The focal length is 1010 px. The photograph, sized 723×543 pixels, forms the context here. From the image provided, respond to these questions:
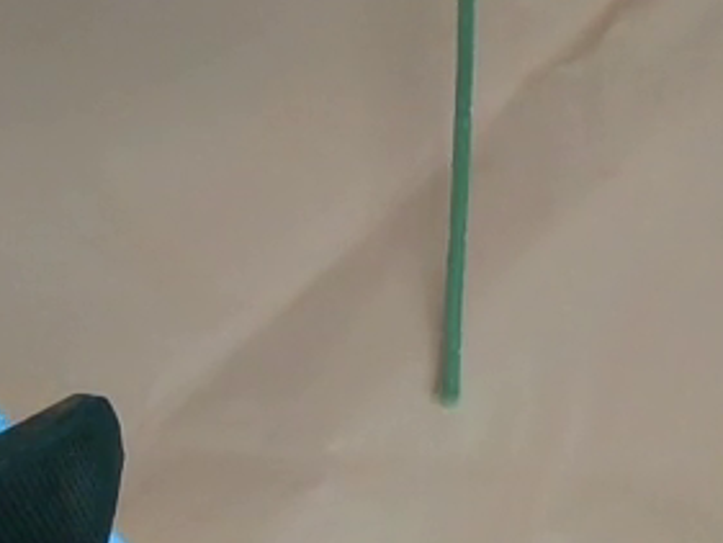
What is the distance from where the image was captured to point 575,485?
13.94 inches

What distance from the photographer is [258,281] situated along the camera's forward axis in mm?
310

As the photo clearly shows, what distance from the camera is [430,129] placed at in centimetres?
33.2

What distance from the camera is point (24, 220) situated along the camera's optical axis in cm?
28.5

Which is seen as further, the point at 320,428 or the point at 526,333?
the point at 526,333

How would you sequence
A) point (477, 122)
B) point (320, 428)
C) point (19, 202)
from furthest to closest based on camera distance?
1. point (477, 122)
2. point (320, 428)
3. point (19, 202)

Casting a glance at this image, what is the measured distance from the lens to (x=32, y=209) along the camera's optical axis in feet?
0.94

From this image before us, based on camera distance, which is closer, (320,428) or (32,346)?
(32,346)

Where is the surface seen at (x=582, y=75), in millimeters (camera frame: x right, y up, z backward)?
(78, 69, -354)

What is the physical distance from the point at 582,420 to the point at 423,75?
13.3 centimetres

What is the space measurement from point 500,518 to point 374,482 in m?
0.05

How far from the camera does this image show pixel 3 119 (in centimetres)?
28.3

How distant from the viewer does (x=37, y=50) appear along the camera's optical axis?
28.7 cm

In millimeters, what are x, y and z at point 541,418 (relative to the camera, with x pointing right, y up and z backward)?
(63, -51, -349)

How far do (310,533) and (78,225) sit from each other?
0.387 ft

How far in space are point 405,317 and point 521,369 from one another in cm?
4.8

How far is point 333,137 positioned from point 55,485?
206 mm

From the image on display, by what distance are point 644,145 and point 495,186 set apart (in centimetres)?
6.5

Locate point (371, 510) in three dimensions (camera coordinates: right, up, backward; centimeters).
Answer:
(0.4, -7.7, -32.4)

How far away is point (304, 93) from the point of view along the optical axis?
1.036ft

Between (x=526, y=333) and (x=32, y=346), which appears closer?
(x=32, y=346)

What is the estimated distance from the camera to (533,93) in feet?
1.14

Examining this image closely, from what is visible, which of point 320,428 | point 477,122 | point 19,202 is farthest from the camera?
point 477,122
